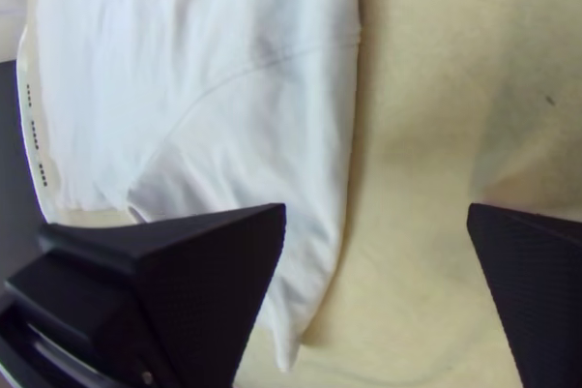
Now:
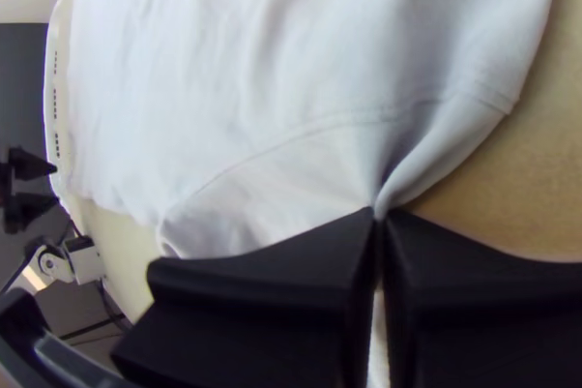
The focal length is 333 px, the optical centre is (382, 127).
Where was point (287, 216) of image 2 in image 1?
[211, 163]
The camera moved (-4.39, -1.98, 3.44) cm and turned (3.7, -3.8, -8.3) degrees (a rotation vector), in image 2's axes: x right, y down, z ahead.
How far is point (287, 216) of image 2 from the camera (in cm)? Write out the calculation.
Same point in image 1: (211, 163)
Lens distortion: too large to triangulate
Depth ≈ 13.1 cm
